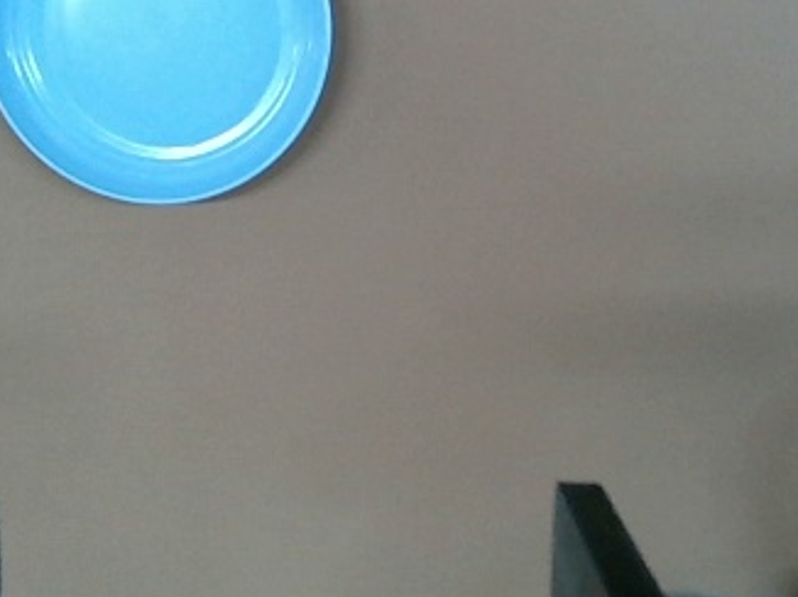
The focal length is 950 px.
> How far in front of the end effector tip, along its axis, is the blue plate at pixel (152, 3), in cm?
approximately 39.8 centimeters
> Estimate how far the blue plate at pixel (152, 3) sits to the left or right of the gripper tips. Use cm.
9.7 centimeters left
